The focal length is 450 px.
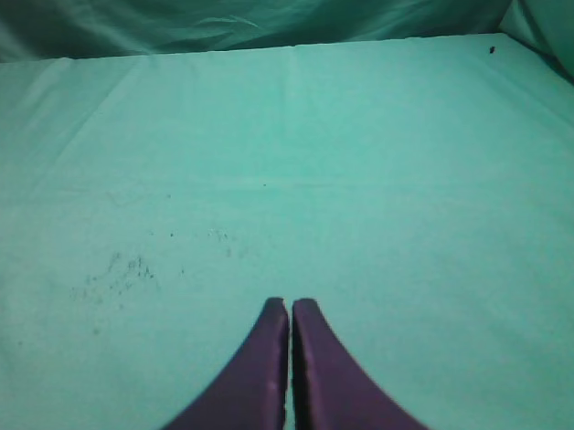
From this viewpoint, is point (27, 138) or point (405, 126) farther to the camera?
point (27, 138)

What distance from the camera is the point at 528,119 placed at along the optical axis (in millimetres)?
450

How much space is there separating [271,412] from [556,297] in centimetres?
27.3

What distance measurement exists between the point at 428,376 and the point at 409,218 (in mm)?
132

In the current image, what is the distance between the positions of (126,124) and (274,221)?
0.840 ft

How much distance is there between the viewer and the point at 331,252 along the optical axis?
12.93 inches

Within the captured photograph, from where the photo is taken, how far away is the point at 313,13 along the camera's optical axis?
2.173ft

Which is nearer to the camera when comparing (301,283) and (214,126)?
(301,283)

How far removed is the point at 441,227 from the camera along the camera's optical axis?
0.339 meters

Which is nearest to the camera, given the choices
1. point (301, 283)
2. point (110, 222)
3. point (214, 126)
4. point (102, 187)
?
point (301, 283)

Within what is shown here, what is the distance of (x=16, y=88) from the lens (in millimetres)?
630

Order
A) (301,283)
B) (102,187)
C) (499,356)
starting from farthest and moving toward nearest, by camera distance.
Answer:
(102,187), (301,283), (499,356)

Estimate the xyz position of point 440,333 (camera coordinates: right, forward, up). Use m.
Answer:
(0.091, 0.270, -0.070)

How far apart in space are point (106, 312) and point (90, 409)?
67 mm

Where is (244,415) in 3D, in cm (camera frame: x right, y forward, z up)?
(-0.6, 6.8, -3.0)

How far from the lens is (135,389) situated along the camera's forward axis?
0.853ft

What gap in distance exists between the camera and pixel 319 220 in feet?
1.171

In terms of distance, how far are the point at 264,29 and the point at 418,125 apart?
1.130ft

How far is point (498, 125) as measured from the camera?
17.52 inches

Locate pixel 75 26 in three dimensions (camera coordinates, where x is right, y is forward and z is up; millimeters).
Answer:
(-334, 706, 298)

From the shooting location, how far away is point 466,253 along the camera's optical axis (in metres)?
0.316

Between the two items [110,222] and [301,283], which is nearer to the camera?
[301,283]

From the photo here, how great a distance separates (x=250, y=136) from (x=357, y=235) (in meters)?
0.186
